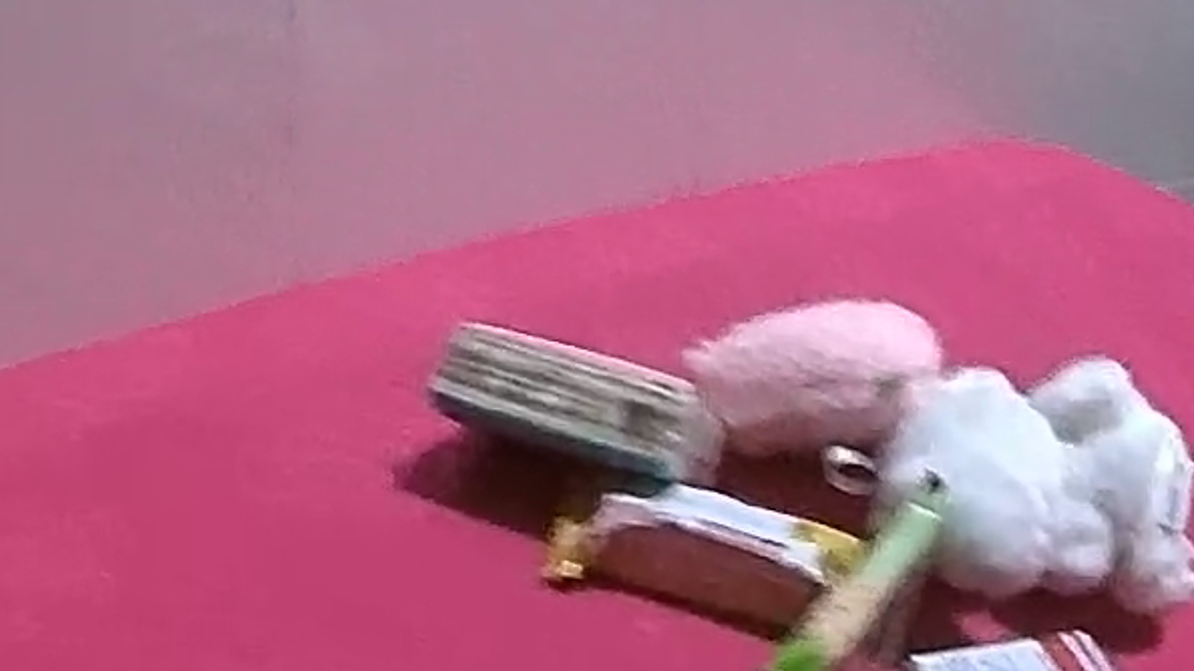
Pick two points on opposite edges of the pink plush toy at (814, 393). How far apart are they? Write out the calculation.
Actual size: about 4.4 cm
Opposite edges: (811, 303), (817, 452)
Apparent size = sqrt((817 - 811)^2 + (452 - 303)^2) = 149 px
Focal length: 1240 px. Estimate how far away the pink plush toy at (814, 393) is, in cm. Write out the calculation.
Distance from the camera = focal length * actual size / apparent size = 1240 * 4.4 / 149 = 36.6 cm
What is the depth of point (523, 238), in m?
0.506
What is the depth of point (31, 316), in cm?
39.8
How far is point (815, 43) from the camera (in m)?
0.550
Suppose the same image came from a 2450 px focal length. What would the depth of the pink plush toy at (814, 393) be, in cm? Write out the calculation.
Distance from the camera = focal length * actual size / apparent size = 2450 * 4.4 / 149 = 72.3 cm
